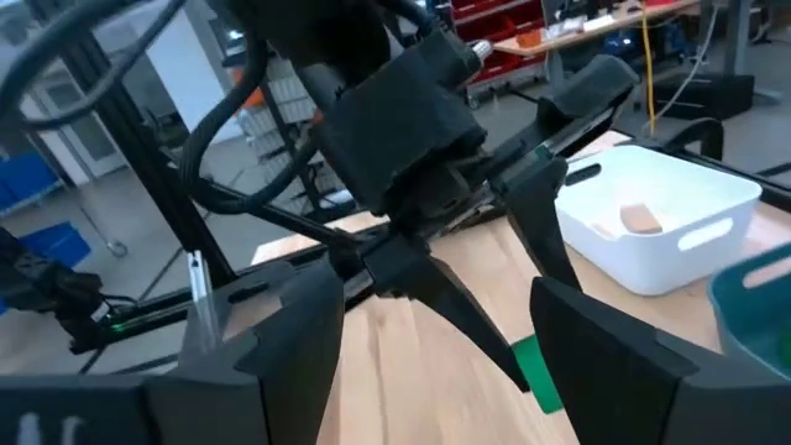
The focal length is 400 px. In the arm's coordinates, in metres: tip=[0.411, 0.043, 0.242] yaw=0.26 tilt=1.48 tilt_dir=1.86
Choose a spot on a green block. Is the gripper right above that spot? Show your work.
Green block: at (525, 347)
Spot straight below the gripper: below the picture
Error right in the picture ≈ 0.022 m
Error up in the picture ≈ 0.038 m
Picture right, in the arm's axes = (cos(yaw), sin(yaw)) = (cos(0.26), sin(0.26)) = (0.966, 0.257)
Picture up, in the arm's axes = (-sin(yaw), cos(yaw)) = (-0.257, 0.966)
Move = error right × picture right + error up × picture up = 0.022 × (0.966, 0.257) + 0.038 × (-0.257, 0.966) = (0.011, 0.042) m
New position = tip + move = (0.411, 0.043) + (0.011, 0.042) = (0.422, 0.085) m
Distance to move = √(0.011² + 0.042²) = 0.043 m
Lined up (within 0.02 m)? 0.043 ≥ 0.02, so no
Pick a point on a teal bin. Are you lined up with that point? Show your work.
Teal bin: at (750, 286)
Spot straight below the gripper: below the picture
Error right in the picture ≈ 0.211 m
Error up in the picture ≈ 0.166 m
Picture right, in the arm's axes = (cos(yaw), sin(yaw)) = (cos(0.26), sin(0.26)) = (0.966, 0.257)
Picture up, in the arm's axes = (-sin(yaw), cos(yaw)) = (-0.257, 0.966)
Move = error right × picture right + error up × picture up = 0.211 × (0.966, 0.257) + 0.166 × (-0.257, 0.966) = (0.161, 0.215) m
New position = tip + move = (0.411, 0.043) + (0.161, 0.215) = (0.572, 0.258) m
Distance to move = √(0.161² + 0.215²) = 0.269 m
Lined up (within 0.02 m)? 0.269 ≥ 0.02, so no
